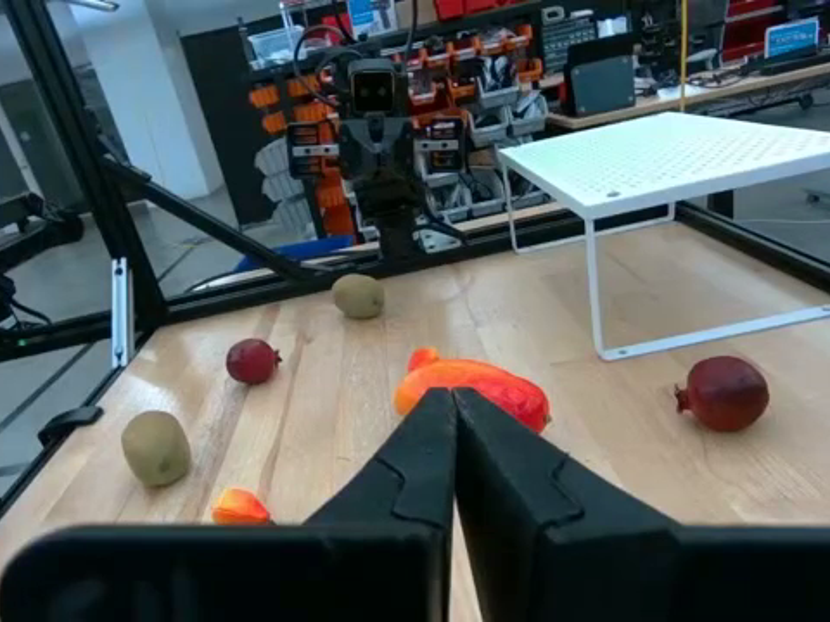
Prompt: If I tell the robot to shift its gripper rightward in the camera frame, will that help it reach the tan fruit at (154, 437)?
Response: no

Prompt: Moving the dark red pomegranate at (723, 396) which way, right or left, would make it less off-centre in the picture?
Response: left

Prompt: If you subtract the horizontal image position of the tan fruit at (154, 437) from that of the dark red pomegranate, measured from the left edge, is the result positive?
Response: yes

